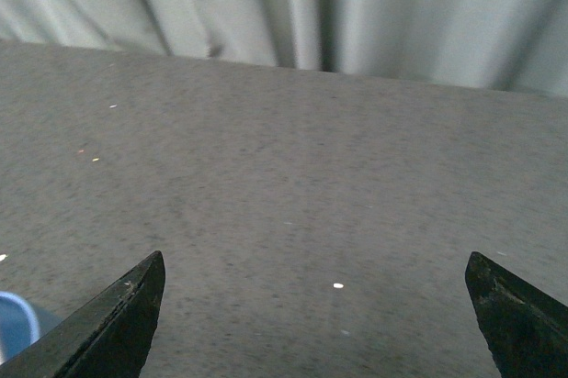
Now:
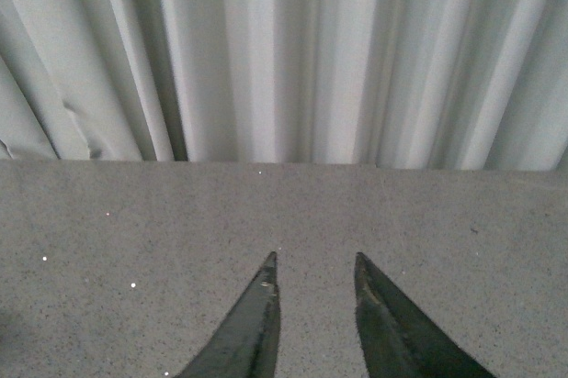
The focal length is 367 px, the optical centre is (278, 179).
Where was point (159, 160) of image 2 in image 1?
[301, 67]
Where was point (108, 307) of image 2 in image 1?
[262, 321]
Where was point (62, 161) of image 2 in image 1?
[172, 57]
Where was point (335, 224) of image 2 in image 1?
out of view
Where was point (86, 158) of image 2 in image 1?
[203, 56]
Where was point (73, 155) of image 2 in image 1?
[186, 51]
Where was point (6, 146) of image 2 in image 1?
[108, 36]
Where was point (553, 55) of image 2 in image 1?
out of view
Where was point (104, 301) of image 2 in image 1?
[254, 308]
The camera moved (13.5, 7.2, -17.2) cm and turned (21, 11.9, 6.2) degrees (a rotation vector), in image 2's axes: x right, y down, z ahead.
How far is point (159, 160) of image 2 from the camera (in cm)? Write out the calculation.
Match in image 1: (301, 67)
Lens distortion: small
With the camera's turn undone = (301, 67) rotated by (-21, -11.9, -6.2) degrees = (220, 207)
Parallax in x = 220 - 159 = 61 px
Pixels from centre = 220 - 278 = -58 px
Depth = (focal length * move right - pixels from centre * move ahead) / parallax = (367 * 13.5 - (-58) * (-17.2)) / 61 = (4954.5 - 997.6) / 61 = 3956.9 / 61 = 64.9 cm
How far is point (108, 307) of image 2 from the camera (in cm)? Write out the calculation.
Match in image 1: (262, 321)
Lens distortion: small
With the camera's turn undone = (262, 321) rotated by (-21, -11.9, -6.2) degrees = (197, 526)
Parallax in y = 526 - 307 = 219 px
Pixels from centre = 526 - 179 = 347 px
Depth = (focal length * move down - pixels from centre * move ahead) / parallax = (367 * 7.2 - 347 * (-17.2)) / 219 = (2642.4 - (-5968.4)) / 219 = 8610.8 / 219 = 39.3 cm
